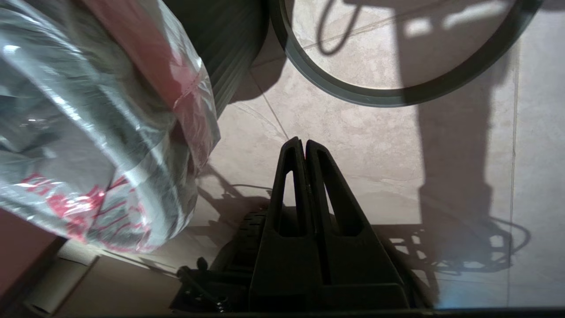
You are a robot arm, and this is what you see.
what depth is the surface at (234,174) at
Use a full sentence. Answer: The distance between the lens and the surface at (234,174) is 60.2 centimeters.
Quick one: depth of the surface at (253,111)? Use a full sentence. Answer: From where the picture was taken, the surface at (253,111) is about 46.3 centimeters away.
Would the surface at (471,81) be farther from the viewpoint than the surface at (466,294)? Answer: No.
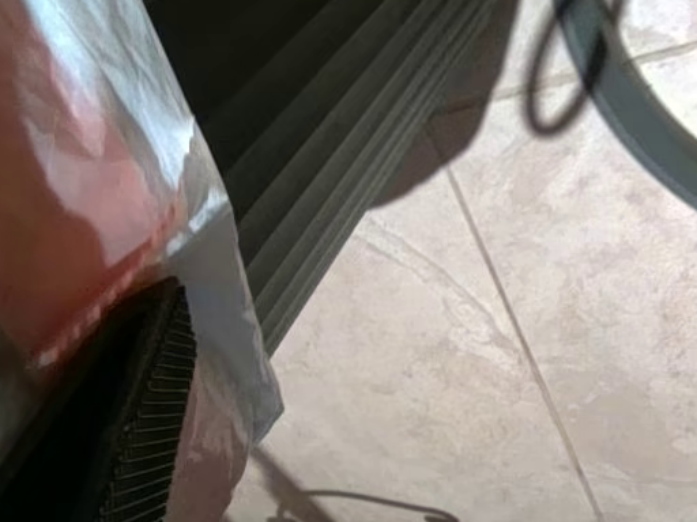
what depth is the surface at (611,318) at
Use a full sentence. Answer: The distance between the lens and the surface at (611,318) is 39.6 centimeters.
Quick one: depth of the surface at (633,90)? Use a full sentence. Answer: From where the picture was taken, the surface at (633,90) is about 32.4 centimeters away.
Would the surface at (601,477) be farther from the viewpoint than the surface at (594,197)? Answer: Yes.
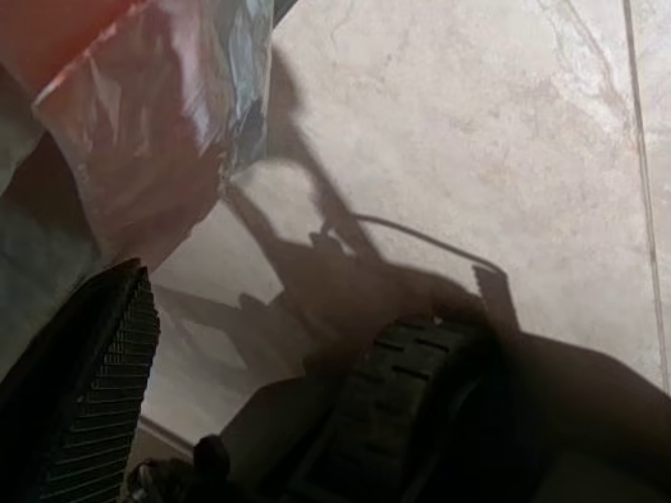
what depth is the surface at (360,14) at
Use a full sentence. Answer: The distance between the lens and the surface at (360,14) is 40.1 centimeters.
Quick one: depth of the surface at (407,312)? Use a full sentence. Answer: From where the picture was taken, the surface at (407,312) is about 58.7 centimeters away.
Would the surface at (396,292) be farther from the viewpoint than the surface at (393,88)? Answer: Yes.
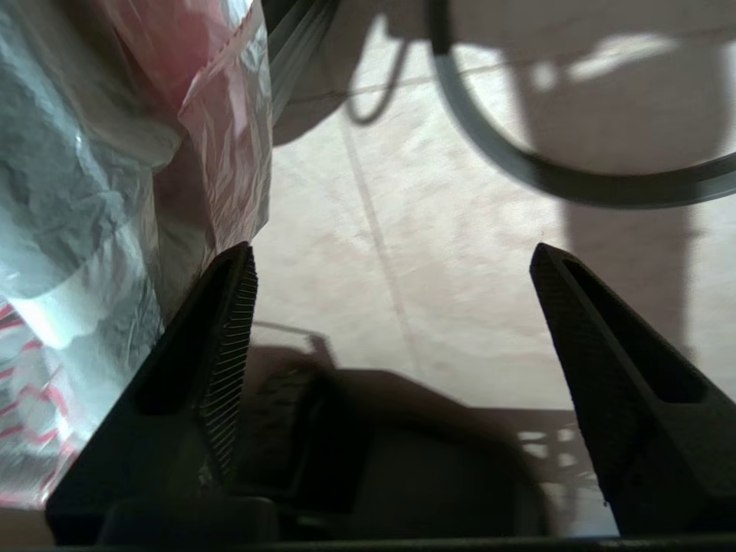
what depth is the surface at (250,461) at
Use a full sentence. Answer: The distance between the lens and the surface at (250,461) is 48.7 centimeters.
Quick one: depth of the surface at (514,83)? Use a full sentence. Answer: From where the picture was taken, the surface at (514,83) is about 31.2 centimeters away.
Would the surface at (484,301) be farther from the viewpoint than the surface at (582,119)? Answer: Yes.
